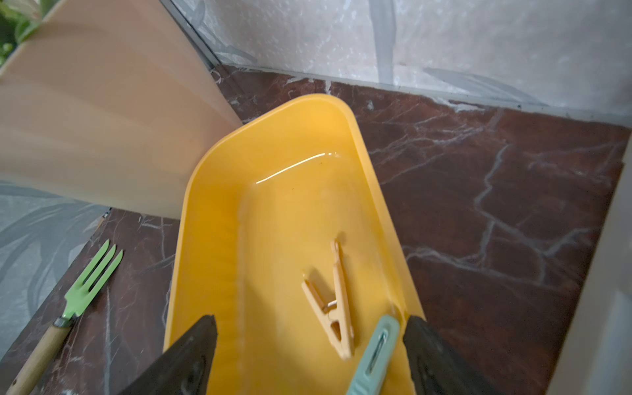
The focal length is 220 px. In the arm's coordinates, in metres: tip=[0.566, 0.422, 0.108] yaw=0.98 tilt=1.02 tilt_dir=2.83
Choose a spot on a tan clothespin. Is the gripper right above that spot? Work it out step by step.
Tan clothespin: at (342, 301)
Going straight down, the gripper lands at: (355, 327)
Offset right in the picture: about -0.006 m
Offset up in the picture: about 0.015 m
Picture right, in the arm's axes = (cos(yaw), sin(yaw)) = (cos(0.98), sin(0.98)) = (0.557, 0.830)
Picture up, in the arm's axes = (-sin(yaw), cos(yaw)) = (-0.830, 0.557)
Move = offset right * picture right + offset up * picture up = -0.006 * (0.557, 0.830) + 0.015 * (-0.830, 0.557) = (-0.016, 0.003) m
New position = tip + move = (0.566, 0.422) + (-0.016, 0.003) = (0.550, 0.425) m
Length of the move = sqrt((-0.016)^2 + 0.003^2) = 0.016 m
Lined up (within 0.02 m)? 0.016 < 0.02, so yes
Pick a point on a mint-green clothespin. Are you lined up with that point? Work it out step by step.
Mint-green clothespin: at (376, 352)
Going straight down, the gripper lands at: (355, 327)
Offset right in the picture: about 0.014 m
Offset up in the picture: about -0.014 m
Picture right, in the arm's axes = (cos(yaw), sin(yaw)) = (cos(0.98), sin(0.98)) = (0.557, 0.830)
Picture up, in the arm's axes = (-sin(yaw), cos(yaw)) = (-0.830, 0.557)
Move = offset right * picture right + offset up * picture up = 0.014 * (0.557, 0.830) + (-0.014) * (-0.830, 0.557) = (0.019, 0.004) m
New position = tip + move = (0.566, 0.422) + (0.019, 0.004) = (0.585, 0.426) m
Length of the move = sqrt(0.019^2 + 0.004^2) = 0.019 m
Lined up (within 0.02 m)? 0.019 < 0.02, so yes
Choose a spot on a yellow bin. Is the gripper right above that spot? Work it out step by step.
Yellow bin: at (280, 205)
Going straight down, the gripper lands at: (355, 327)
Offset right in the picture: about -0.068 m
Offset up in the picture: about 0.104 m
Picture right, in the arm's axes = (cos(yaw), sin(yaw)) = (cos(0.98), sin(0.98)) = (0.557, 0.830)
Picture up, in the arm's axes = (-sin(yaw), cos(yaw)) = (-0.830, 0.557)
Move = offset right * picture right + offset up * picture up = -0.068 * (0.557, 0.830) + 0.104 * (-0.830, 0.557) = (-0.124, 0.001) m
New position = tip + move = (0.566, 0.422) + (-0.124, 0.001) = (0.442, 0.423) m
Length of the move = sqrt((-0.124)^2 + 0.001^2) = 0.124 m
Lined up (within 0.02 m)? 0.124 >= 0.02, so no
